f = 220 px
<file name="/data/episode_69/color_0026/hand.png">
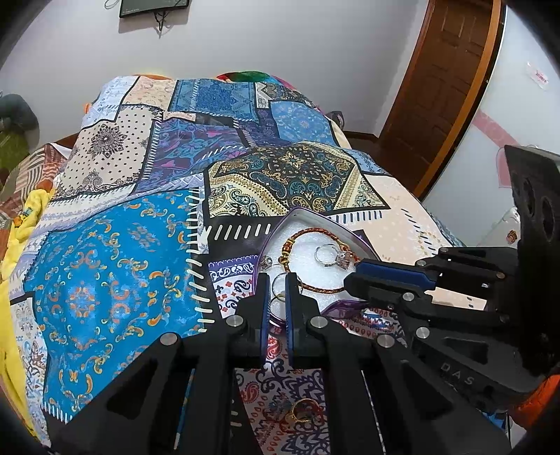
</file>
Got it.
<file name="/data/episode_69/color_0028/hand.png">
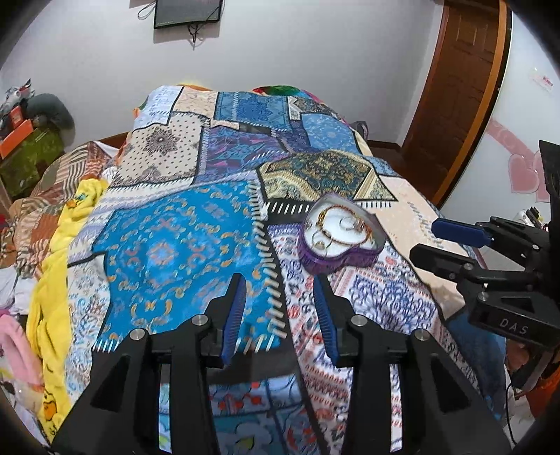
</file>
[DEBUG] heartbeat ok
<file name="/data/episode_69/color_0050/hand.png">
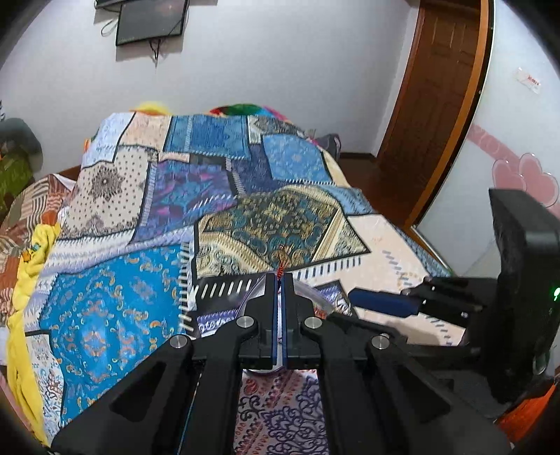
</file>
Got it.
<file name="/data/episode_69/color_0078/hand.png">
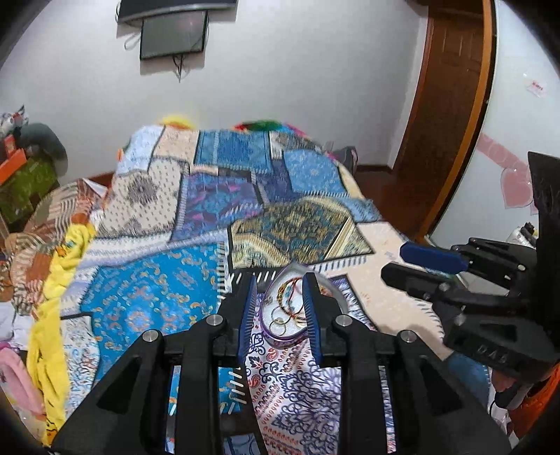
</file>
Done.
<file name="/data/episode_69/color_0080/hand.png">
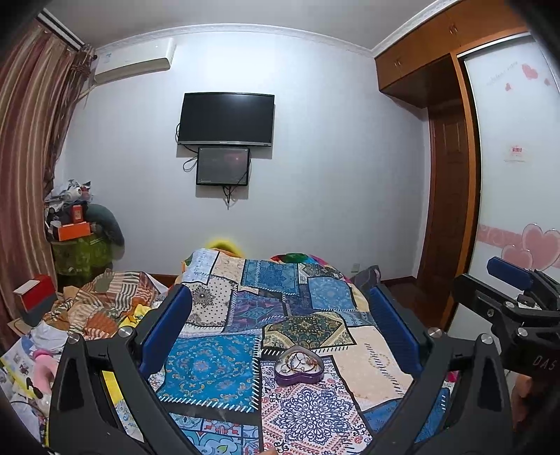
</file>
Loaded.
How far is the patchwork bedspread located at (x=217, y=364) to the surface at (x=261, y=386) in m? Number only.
0.123

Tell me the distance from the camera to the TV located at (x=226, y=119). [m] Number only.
1.473

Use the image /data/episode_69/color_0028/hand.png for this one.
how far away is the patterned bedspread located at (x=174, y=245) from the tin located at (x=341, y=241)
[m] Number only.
0.197

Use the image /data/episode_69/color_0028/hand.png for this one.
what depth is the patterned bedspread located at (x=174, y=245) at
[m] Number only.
0.239

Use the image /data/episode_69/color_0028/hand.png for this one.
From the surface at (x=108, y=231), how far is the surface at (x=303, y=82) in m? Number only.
1.583

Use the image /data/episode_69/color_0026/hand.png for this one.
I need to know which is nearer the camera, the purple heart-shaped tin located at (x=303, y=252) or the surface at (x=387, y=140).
purple heart-shaped tin located at (x=303, y=252)

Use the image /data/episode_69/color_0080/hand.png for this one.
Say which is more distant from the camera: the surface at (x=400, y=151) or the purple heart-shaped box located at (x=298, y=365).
surface at (x=400, y=151)

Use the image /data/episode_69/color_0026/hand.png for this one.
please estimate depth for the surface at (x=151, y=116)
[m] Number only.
0.399

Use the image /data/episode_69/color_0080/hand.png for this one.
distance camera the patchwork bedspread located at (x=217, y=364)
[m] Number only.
0.397

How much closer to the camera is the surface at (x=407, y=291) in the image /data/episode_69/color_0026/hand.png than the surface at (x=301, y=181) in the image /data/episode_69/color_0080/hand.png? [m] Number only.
1.630

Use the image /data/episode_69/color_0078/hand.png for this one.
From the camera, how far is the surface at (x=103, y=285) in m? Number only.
0.247

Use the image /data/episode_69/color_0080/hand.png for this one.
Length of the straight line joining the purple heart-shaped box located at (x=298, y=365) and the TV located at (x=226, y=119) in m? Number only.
1.618

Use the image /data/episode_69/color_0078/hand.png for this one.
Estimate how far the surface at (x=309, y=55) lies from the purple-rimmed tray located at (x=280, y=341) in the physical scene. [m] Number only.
1.649

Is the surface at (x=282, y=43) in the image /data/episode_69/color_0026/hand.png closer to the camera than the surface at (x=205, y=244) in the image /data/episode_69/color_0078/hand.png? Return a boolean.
false

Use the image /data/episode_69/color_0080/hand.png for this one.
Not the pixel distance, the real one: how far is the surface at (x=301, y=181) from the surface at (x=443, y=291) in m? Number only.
1.772

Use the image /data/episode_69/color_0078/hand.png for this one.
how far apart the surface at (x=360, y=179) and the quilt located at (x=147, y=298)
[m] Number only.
2.043

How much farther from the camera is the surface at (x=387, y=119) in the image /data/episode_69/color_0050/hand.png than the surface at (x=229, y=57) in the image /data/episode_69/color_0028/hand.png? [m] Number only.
0.773

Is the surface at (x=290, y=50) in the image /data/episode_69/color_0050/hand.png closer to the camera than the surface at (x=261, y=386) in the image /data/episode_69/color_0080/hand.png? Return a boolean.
false

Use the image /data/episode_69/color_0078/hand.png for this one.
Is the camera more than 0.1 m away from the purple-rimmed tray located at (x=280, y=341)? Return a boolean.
true

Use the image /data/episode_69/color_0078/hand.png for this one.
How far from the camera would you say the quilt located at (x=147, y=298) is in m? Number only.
0.242

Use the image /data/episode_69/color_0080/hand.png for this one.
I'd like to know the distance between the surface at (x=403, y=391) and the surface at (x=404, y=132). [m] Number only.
2.306

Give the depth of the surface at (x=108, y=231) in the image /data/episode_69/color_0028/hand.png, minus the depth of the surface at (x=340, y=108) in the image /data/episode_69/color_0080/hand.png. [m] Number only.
-1.440

